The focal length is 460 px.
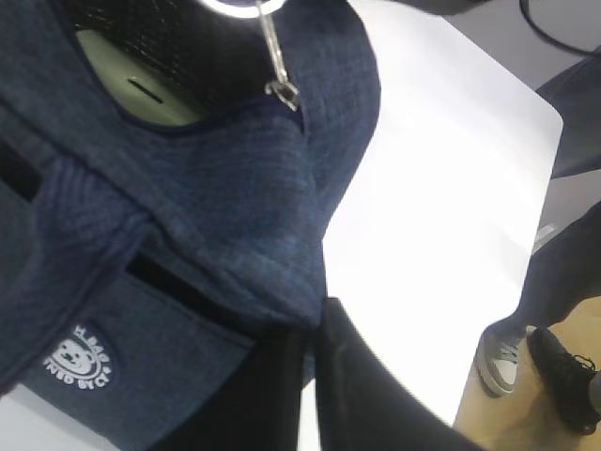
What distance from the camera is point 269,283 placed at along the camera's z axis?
10.3cm

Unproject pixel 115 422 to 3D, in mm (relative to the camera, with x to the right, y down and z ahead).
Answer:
(-64, 73, 161)

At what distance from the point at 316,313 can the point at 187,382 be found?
5.9 cm

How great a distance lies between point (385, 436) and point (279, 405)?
1.7cm

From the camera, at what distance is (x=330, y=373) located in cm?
8.3

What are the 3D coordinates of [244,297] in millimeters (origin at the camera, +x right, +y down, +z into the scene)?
(-13, 20, 104)

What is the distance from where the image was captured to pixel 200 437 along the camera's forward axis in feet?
0.207

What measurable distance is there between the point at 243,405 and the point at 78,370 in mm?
102

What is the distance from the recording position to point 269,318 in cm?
10.5

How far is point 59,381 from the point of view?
0.513ft

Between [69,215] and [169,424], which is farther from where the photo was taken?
[169,424]

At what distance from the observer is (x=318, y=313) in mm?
105

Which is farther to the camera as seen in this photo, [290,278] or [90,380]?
[90,380]

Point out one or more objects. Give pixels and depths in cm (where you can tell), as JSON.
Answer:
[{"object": "navy cloth", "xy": [283, 272]}, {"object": "white round logo", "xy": [80, 357], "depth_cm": 14.7}, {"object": "lunch box", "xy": [132, 79]}]

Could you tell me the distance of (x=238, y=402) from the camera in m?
0.073

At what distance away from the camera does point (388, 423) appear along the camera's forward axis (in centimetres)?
6.7

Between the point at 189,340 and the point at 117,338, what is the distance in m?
0.026

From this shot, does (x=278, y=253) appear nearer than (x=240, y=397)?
No
